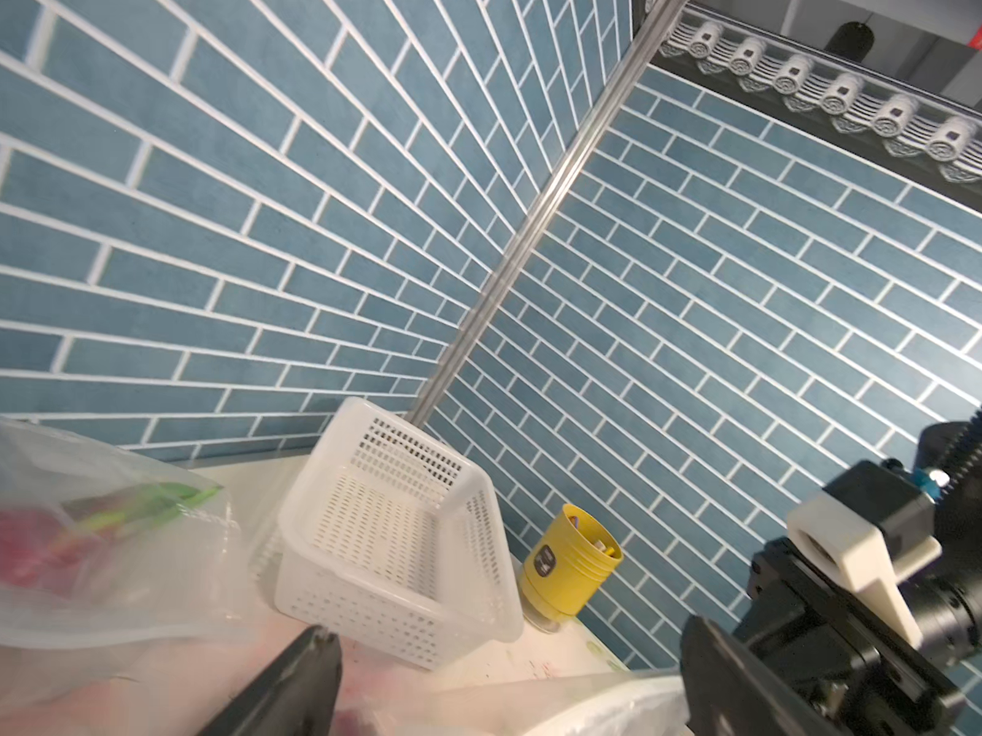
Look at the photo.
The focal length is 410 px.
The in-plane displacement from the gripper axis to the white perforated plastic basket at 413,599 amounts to 3 in left and 9 in down.
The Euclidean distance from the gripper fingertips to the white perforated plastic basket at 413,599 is 13 in.
